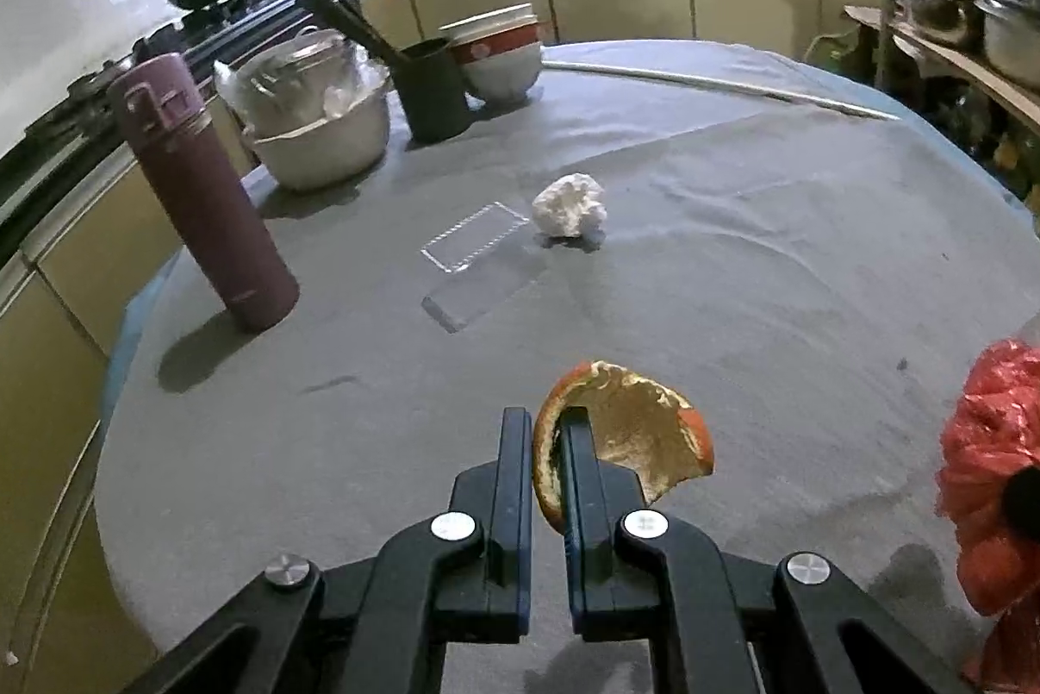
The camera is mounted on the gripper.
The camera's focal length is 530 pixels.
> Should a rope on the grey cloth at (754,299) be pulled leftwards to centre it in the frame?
Yes.
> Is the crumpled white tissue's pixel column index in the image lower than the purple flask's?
No.
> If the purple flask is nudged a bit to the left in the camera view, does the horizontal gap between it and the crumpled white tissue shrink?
No.
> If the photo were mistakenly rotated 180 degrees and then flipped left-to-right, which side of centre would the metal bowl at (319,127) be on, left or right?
Left.
